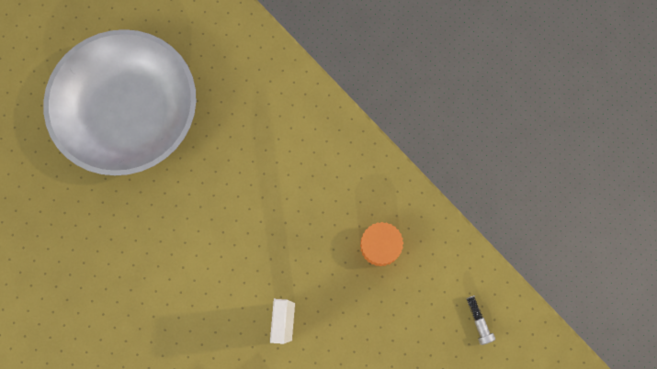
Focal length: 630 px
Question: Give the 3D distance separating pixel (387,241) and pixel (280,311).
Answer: 0.08 metres

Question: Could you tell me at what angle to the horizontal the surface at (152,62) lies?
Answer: 38 deg

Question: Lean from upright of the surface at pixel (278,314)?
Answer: 89 deg

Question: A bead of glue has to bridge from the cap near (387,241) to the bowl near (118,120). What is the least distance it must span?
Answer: 0.12 metres

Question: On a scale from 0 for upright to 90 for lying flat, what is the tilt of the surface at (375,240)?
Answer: 90 deg

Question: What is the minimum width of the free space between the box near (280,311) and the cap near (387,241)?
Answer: 0.05 metres

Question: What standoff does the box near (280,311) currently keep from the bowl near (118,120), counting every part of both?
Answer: 0.11 metres

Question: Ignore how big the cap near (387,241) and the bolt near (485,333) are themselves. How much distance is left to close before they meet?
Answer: 0.05 metres

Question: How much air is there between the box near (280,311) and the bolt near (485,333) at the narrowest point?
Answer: 0.10 metres

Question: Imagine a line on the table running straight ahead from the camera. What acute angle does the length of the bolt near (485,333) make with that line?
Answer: 16 deg

